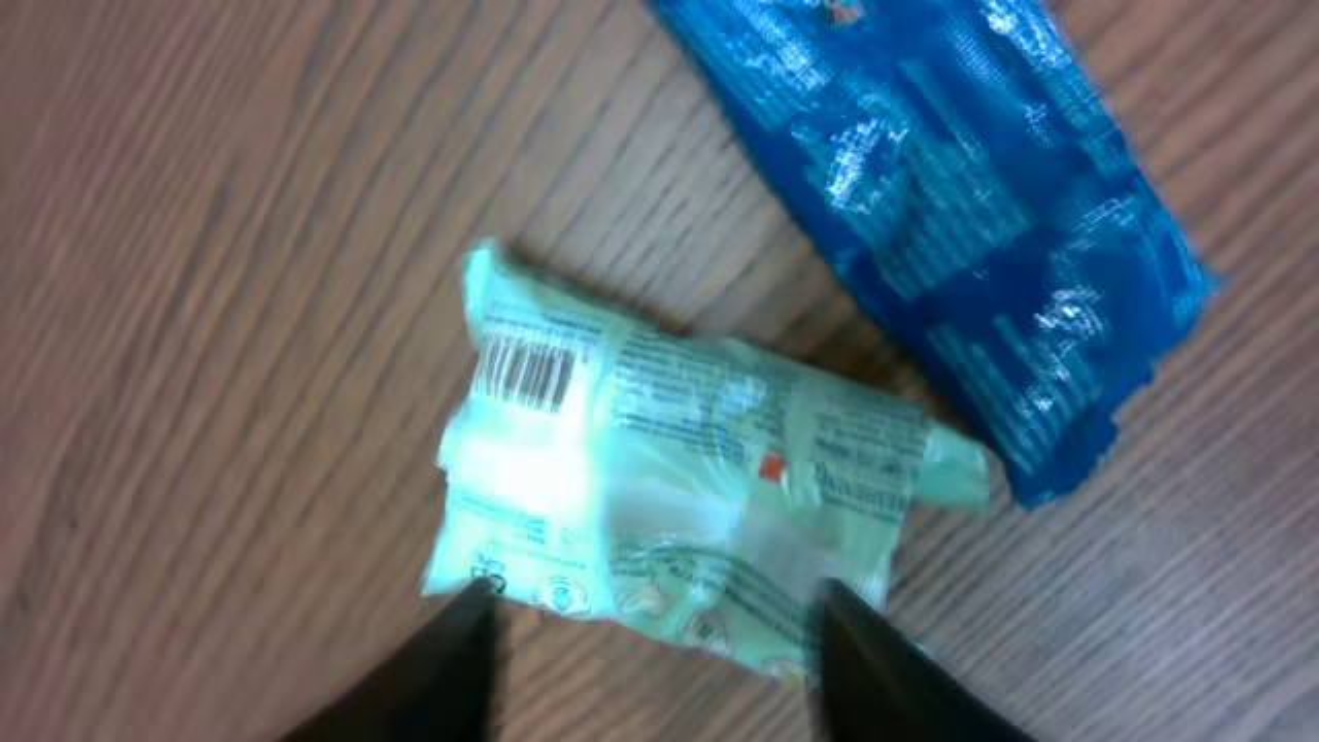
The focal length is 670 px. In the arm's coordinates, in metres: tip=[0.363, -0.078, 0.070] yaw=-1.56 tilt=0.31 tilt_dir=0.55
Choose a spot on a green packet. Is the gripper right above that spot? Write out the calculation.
Green packet: pixel (685, 475)
Going straight down, the gripper lands at: (691, 494)
Gap right in the image: about -0.001 m
Gap up in the image: about 0.005 m
Image right, in the arm's axes = (cos(yaw), sin(yaw)) = (cos(-1.56), sin(-1.56)) = (0.011, -1.000)
Image up, in the arm's axes = (-sin(yaw), cos(yaw)) = (1.000, 0.011)
Move = gap right * image right + gap up * image up = -0.001 * (0.011, -1.000) + 0.005 * (1.000, 0.011) = (0.005, 0.001) m
Target = tip + move = (0.363, -0.078) + (0.005, 0.001) = (0.368, -0.077) m
Length of the move = sqrt(0.005^2 + 0.001^2) = 0.005 m
Lined up (within 0.02 m)? 0.005 < 0.02, so yes
